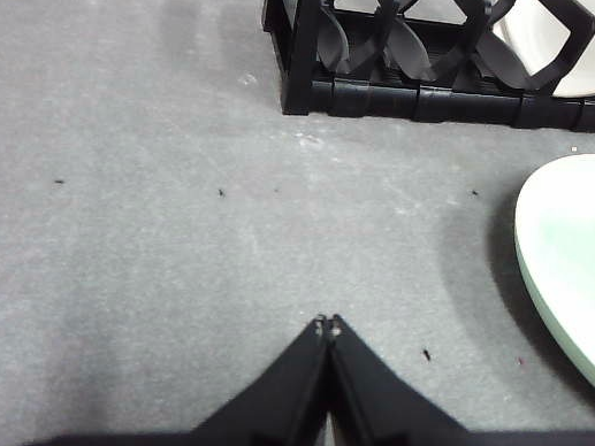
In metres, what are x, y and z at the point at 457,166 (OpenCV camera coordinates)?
(0.097, -0.035, 0.312)

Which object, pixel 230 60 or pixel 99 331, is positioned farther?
pixel 230 60

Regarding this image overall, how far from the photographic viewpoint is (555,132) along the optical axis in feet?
1.19

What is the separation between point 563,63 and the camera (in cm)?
34.0

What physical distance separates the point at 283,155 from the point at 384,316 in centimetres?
11.1

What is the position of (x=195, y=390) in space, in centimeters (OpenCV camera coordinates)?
(-3.6, 5.9, 18.7)

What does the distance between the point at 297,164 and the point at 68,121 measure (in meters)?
0.12

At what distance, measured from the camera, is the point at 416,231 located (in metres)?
0.27

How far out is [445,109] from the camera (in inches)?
13.39

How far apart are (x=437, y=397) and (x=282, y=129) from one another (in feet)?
0.57

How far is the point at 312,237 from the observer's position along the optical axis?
24.9 cm

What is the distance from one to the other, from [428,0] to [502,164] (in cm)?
23.9

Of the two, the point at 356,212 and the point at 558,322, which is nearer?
the point at 558,322

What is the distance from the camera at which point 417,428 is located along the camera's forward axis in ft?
0.26

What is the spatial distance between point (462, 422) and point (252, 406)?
5.38 inches

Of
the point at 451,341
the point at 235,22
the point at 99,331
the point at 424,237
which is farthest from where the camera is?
the point at 235,22

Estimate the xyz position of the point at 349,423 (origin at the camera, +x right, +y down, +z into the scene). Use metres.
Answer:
(0.009, 0.036, 0.092)

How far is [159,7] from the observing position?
37.5 cm

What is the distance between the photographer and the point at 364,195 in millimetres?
277

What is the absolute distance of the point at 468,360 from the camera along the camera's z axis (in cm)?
21.5

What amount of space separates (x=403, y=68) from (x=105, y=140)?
0.630 feet

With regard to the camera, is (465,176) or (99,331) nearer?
(99,331)

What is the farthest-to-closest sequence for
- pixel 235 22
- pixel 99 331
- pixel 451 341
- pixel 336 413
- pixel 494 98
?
pixel 235 22, pixel 494 98, pixel 451 341, pixel 99 331, pixel 336 413
